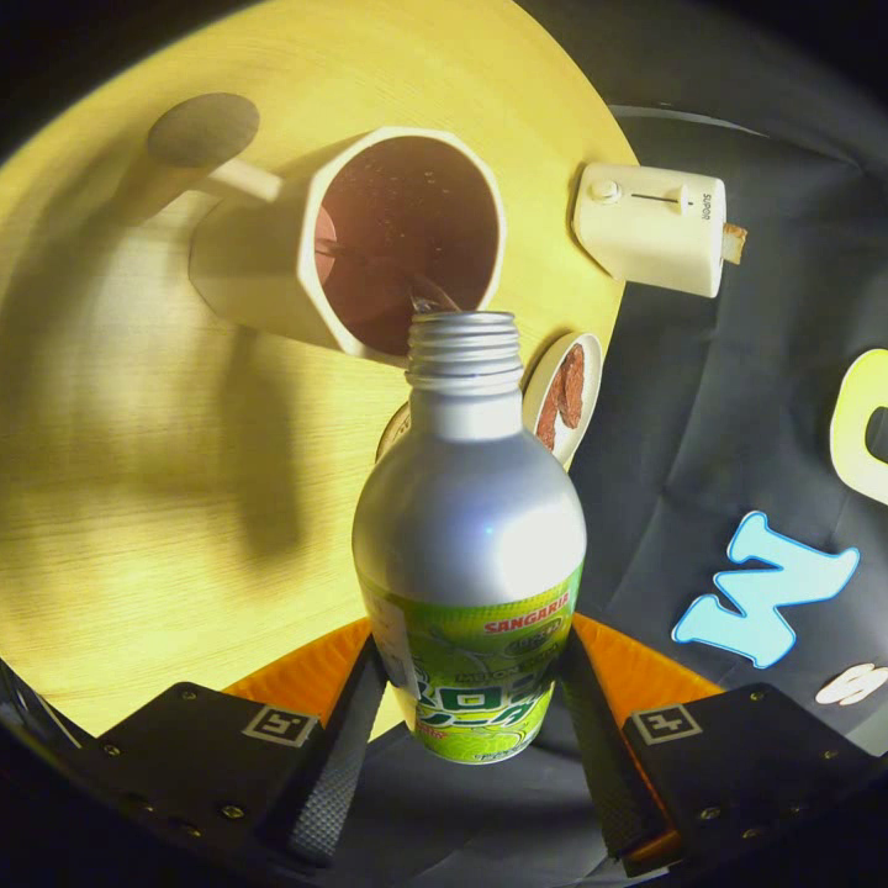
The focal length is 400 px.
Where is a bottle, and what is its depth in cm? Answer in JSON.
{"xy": [466, 513], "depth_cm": 8.3}
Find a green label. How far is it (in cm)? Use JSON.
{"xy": [466, 655], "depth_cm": 9.1}
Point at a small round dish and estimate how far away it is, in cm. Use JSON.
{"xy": [538, 390], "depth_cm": 36.8}
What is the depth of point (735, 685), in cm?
56.3
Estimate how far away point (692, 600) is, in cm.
61.5
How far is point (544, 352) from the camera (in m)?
0.411
